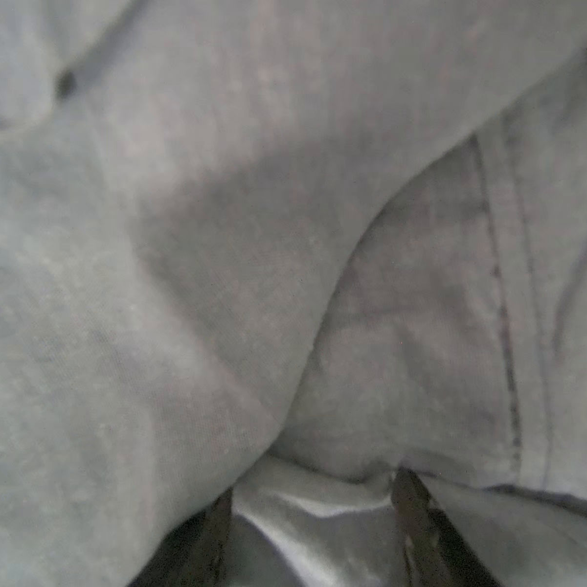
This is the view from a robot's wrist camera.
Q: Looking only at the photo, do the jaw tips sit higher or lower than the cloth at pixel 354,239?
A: lower
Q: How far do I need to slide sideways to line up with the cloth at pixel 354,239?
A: right: 1.4 cm
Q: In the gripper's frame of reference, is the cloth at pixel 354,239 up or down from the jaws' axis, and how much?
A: up: 6.0 cm
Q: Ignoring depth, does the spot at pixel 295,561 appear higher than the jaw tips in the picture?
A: no
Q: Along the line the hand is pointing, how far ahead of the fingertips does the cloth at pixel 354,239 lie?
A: 2.3 cm
